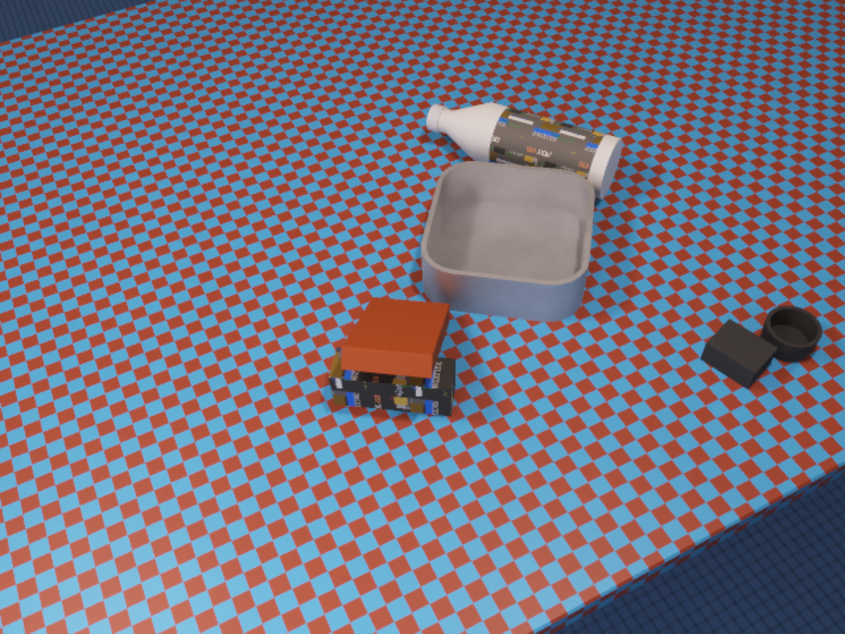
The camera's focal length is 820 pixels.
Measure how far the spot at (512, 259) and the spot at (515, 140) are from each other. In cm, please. 13
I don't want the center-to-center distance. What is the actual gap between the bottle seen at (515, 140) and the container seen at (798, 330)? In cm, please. 21
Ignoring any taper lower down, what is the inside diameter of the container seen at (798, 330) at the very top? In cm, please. 4
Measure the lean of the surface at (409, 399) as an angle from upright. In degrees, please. 0
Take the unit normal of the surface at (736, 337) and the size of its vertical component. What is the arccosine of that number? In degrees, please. 0
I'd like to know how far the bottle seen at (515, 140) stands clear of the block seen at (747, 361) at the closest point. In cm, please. 19
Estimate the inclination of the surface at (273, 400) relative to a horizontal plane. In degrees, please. 0
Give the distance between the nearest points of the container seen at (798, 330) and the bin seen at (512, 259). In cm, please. 16
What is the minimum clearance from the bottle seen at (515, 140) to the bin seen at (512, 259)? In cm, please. 1
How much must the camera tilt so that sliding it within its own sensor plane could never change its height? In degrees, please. 39
